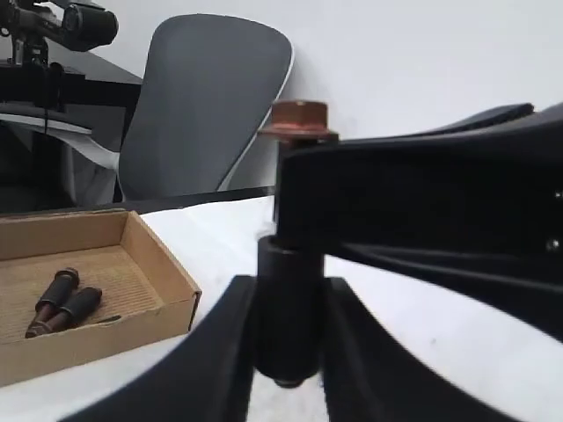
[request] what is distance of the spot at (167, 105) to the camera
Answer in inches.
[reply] approx. 42 in
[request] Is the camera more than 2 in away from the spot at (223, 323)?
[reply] yes
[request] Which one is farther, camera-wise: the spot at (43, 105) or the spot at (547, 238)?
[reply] the spot at (43, 105)
